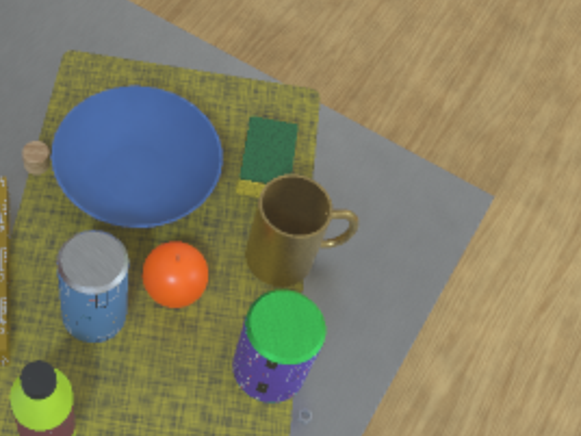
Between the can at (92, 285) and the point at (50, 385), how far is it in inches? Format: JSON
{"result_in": 4.2}
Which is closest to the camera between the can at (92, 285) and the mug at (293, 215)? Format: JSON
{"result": "can"}
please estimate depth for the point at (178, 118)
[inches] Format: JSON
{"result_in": 41.5}
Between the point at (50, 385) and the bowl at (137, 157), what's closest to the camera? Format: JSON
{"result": "point at (50, 385)"}
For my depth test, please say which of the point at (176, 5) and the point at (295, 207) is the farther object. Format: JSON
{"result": "point at (176, 5)"}
